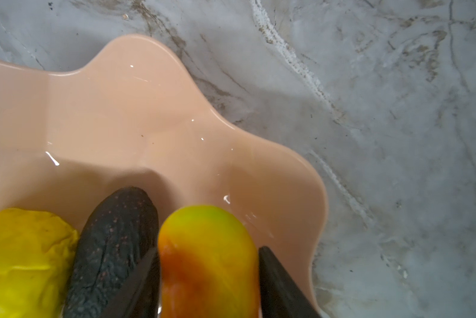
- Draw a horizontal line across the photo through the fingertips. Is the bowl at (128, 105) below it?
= Nope
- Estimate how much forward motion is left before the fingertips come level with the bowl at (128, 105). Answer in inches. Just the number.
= 2.0
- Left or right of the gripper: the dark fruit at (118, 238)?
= left
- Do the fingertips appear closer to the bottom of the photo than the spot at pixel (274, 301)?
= Nope
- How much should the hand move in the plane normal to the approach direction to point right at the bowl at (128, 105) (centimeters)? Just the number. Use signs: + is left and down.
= [4.4, -5.4]
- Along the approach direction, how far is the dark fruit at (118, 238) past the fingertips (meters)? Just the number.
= 0.012
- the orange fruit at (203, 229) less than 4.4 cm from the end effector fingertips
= Yep
